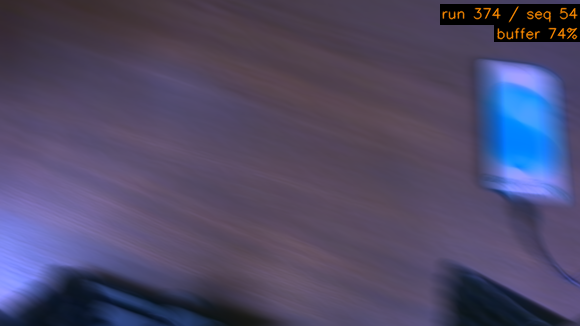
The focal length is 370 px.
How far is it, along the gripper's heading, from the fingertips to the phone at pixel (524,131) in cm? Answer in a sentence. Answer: I'd say 31cm.
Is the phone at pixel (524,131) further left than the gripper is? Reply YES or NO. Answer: NO.
